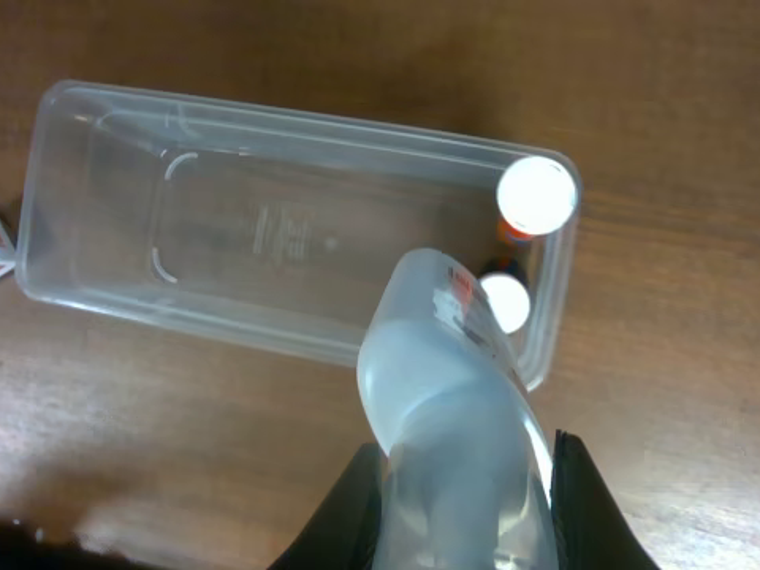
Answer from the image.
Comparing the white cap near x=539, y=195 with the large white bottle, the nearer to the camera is the large white bottle.
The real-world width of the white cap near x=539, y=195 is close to 3.5 centimeters.
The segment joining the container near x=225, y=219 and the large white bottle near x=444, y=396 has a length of 34.8 centimeters.
